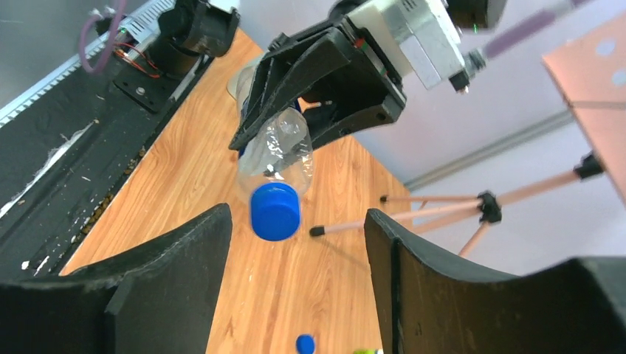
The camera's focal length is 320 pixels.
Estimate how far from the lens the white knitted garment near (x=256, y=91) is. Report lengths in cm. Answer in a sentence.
I can't find the white knitted garment in this picture.
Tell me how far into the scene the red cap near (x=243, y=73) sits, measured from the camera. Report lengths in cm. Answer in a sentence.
I can't spot any red cap.
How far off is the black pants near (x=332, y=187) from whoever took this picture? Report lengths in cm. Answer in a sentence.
I can't spot any black pants.
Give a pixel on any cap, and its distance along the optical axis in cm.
(x=275, y=212), 17.7 cm
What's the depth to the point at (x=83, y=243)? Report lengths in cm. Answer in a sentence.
The point at (x=83, y=243) is at a depth of 33.3 cm.
